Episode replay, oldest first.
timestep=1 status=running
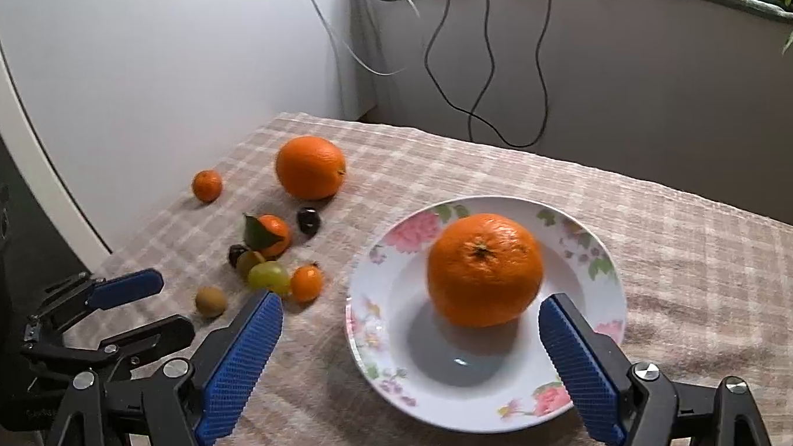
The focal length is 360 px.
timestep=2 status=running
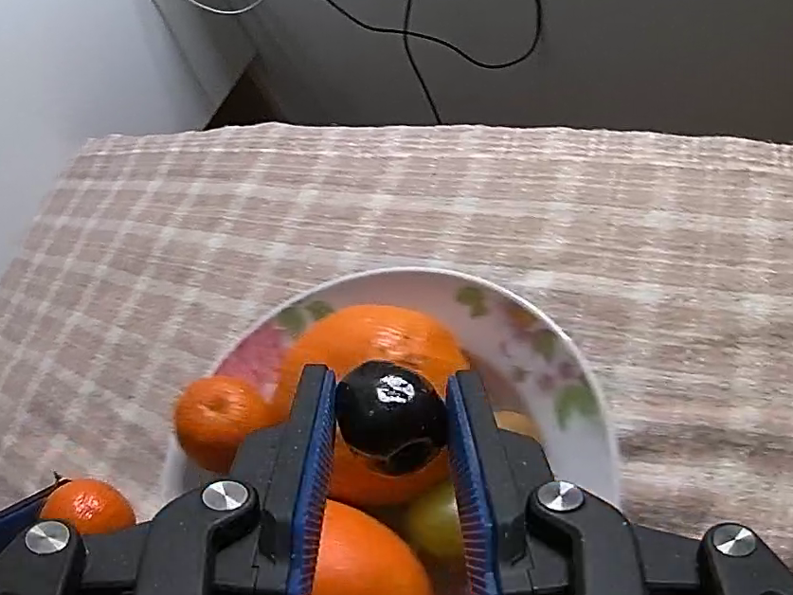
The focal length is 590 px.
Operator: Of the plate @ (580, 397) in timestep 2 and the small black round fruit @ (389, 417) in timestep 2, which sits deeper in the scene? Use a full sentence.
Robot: Checking the plate @ (580, 397) in timestep 2 against the small black round fruit @ (389, 417) in timestep 2, the farther from the camera turns out to be the plate.
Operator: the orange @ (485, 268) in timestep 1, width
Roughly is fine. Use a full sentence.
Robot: Side to side, the width of the orange @ (485, 268) in timestep 1 is about 7 cm.
